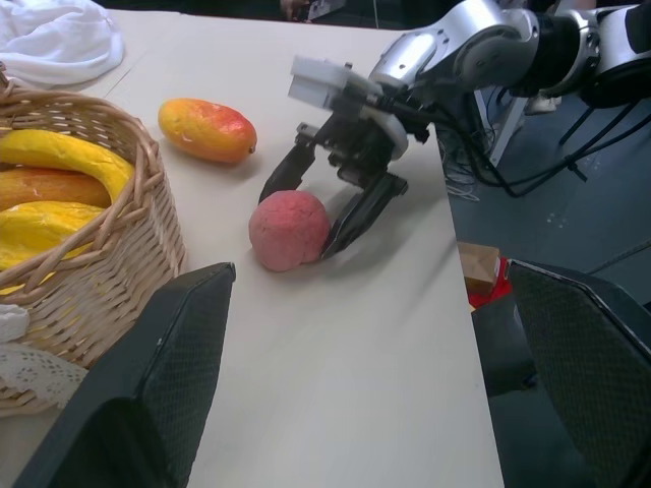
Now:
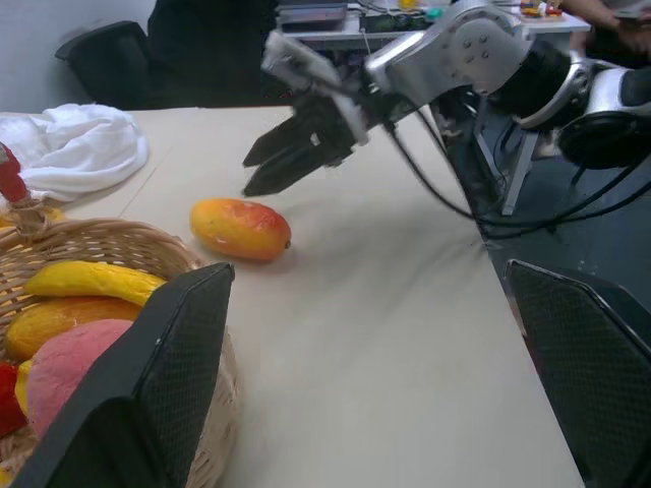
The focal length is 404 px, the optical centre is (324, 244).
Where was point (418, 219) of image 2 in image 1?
hidden
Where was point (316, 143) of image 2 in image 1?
moved
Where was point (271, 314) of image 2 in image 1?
[228, 211]
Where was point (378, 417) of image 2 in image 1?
[314, 304]
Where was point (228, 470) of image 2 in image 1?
hidden
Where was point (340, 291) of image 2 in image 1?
hidden
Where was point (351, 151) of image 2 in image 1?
moved
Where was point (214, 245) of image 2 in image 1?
[179, 143]
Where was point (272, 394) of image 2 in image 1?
hidden
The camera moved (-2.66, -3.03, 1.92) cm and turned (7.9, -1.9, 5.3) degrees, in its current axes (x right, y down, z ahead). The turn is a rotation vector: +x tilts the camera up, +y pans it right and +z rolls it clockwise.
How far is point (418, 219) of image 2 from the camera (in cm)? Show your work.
Match in image 1: hidden, so can't triangulate
Depth: about 41.0 cm
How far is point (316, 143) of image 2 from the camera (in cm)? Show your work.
Match in image 1: it moved, so can't triangulate
Depth: about 32.4 cm
